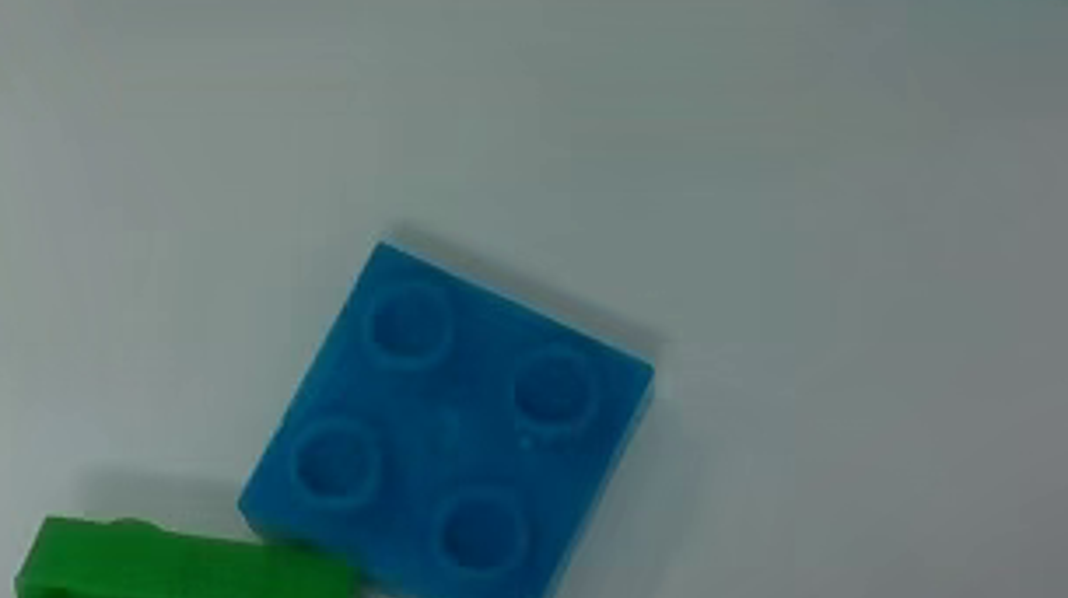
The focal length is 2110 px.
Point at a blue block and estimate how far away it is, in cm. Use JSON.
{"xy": [453, 435], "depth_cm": 20.4}
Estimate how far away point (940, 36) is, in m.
0.223
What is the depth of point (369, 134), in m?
0.225
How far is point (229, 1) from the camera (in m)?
0.231
